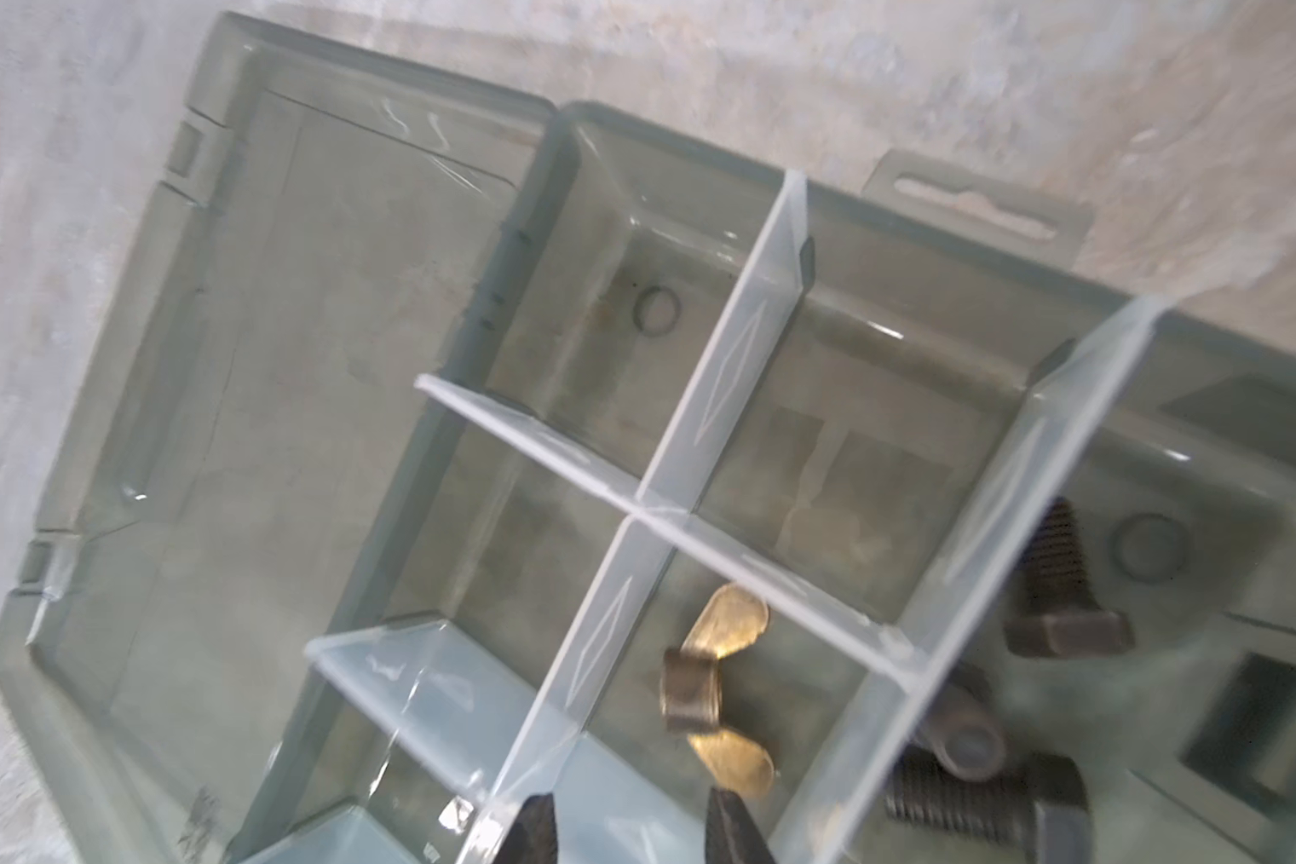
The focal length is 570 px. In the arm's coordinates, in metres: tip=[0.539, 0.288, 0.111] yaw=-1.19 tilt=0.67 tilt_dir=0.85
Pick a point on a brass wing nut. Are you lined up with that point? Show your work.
Brass wing nut: pixel (712, 675)
Where the gripper would land if lowered vertically: (702, 729)
Error right in the picture ≈ 0.003 m
Error up in the picture ≈ 0.014 m
Picture right, in the arm's axes = (cos(yaw), sin(yaw)) = (cos(-1.19), sin(-1.19)) = (0.372, -0.928)
Picture up, in the arm's axes = (-sin(yaw), cos(yaw)) = (0.928, 0.372)
Move = error right · picture right + error up · picture up = 0.003 · (0.372, -0.928) + 0.014 · (0.928, 0.372) = (0.014, 0.002) m
Goal = tip + move = (0.539, 0.288) + (0.014, 0.002) = (0.553, 0.290) m
Distance to move = √(0.014² + 0.002²) = 0.014 m
Lined up (within 0.02 m)? 0.014 < 0.02, so yes
